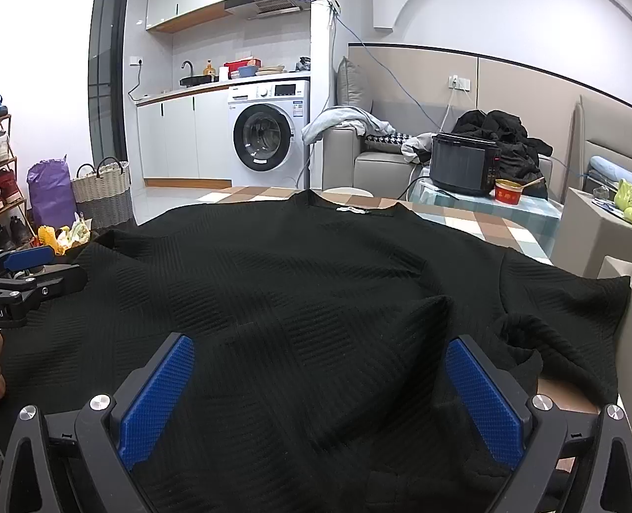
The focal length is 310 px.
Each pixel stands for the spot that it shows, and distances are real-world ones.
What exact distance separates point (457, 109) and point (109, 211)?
279.1cm

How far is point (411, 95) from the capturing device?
7.627ft

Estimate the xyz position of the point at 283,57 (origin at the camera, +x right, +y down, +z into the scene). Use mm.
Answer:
(-332, -2008, 2563)

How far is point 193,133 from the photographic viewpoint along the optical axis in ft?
8.493

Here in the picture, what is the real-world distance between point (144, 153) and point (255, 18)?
1959 mm

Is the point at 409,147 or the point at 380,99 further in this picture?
the point at 380,99

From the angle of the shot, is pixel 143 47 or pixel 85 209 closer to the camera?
pixel 85 209

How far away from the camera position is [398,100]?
2.371 m

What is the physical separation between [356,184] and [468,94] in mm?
1518

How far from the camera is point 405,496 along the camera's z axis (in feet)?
0.359

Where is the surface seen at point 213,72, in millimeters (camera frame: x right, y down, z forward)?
(-1107, -1973, 2686)

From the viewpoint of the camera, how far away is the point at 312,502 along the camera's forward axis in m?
0.118

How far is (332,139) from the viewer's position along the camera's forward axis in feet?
5.936

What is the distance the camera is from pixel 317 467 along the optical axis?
13.9 cm

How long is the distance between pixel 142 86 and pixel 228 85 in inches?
58.44

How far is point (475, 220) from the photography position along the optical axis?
546 mm

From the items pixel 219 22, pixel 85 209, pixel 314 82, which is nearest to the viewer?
pixel 85 209

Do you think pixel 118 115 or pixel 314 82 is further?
pixel 118 115

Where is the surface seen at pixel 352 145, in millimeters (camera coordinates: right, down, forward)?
(230, -707, 1818)

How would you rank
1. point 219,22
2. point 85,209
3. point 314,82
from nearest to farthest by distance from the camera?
point 85,209, point 314,82, point 219,22

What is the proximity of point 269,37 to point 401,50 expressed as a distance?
4.452 ft

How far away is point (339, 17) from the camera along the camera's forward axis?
183.6 centimetres

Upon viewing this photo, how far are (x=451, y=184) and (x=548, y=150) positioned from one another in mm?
1429
